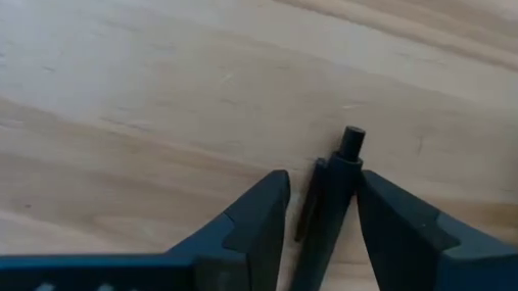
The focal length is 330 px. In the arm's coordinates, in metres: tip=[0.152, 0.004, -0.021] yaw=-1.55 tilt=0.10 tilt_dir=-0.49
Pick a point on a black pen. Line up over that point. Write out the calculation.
Black pen: at (335, 188)
Going straight down, the gripper lands at: (324, 182)
Offset right in the picture ≈ 0.002 m
Offset up in the picture ≈ 0.003 m
Picture right, in the arm's axes = (cos(yaw), sin(yaw)) = (cos(-1.55), sin(-1.55)) = (0.021, -1.000)
Picture up, in the arm's axes = (-sin(yaw), cos(yaw)) = (1.000, 0.021)
Move = offset right * picture right + offset up * picture up = 0.002 * (0.021, -1.000) + 0.003 * (1.000, 0.021) = (0.003, -0.002) m
Target = tip + move = (0.152, 0.004) + (0.003, -0.002) = (0.155, 0.002) m
Length of the move = sqrt(0.003^2 + (-0.002)^2) = 0.004 m
Lined up before the move (within 0.02 m)? 0.004 < 0.02, so yes
